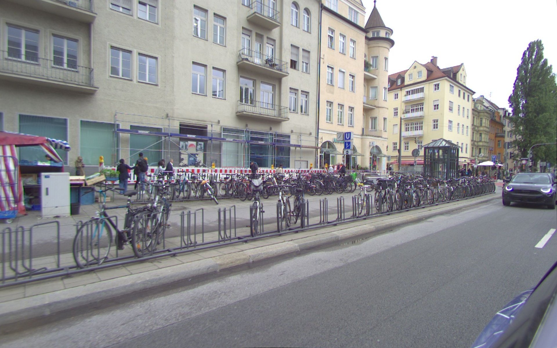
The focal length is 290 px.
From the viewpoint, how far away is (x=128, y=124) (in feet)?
59.1

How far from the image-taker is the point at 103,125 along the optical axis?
17151 millimetres

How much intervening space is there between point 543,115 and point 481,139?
12464 millimetres

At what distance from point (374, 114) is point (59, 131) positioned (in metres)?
32.7

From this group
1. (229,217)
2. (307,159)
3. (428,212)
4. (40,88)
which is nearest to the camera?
(229,217)

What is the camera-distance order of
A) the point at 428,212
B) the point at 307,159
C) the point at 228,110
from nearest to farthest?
the point at 428,212, the point at 228,110, the point at 307,159

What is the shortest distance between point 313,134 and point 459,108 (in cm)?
4263

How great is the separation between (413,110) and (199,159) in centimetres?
5047

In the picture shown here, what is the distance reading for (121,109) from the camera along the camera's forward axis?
17.8 meters

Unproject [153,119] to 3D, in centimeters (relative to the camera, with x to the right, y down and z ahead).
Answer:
(-800, -326, 1902)

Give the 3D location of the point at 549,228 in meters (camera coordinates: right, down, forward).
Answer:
(7.30, 1.48, 7.66)

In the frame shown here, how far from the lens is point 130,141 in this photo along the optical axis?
725 inches

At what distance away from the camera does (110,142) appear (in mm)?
17434

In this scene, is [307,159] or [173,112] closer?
[173,112]

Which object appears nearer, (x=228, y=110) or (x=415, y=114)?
(x=228, y=110)

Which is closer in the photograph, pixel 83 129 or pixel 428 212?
pixel 428 212

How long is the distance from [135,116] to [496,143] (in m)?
88.2

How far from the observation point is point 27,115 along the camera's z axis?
49.0 feet

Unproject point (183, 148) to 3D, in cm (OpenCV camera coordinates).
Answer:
(-609, -140, 1927)

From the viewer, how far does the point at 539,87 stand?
63351mm

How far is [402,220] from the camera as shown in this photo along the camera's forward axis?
8.22 m

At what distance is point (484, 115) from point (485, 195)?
61.2 metres

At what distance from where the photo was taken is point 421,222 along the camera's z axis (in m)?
8.15
